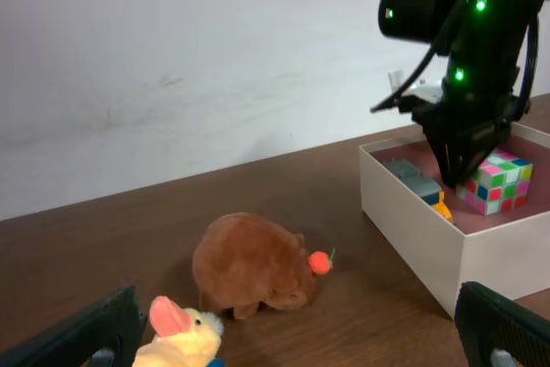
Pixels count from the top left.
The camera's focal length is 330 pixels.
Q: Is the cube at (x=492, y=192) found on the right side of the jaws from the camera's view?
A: Yep.
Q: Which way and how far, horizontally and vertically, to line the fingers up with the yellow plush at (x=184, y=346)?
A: 0.086 m left; 0.140 m down.
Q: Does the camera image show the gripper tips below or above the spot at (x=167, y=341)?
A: Above.
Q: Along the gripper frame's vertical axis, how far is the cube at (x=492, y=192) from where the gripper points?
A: 0.106 m down.
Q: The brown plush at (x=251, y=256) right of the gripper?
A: Nope.
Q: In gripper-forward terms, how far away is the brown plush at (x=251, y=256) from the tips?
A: 0.156 m.
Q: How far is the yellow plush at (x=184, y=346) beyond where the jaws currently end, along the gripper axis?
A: 0.093 m.
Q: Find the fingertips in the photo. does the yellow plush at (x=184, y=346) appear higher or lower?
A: Lower.
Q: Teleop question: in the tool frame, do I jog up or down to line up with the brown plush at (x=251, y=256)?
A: Down.
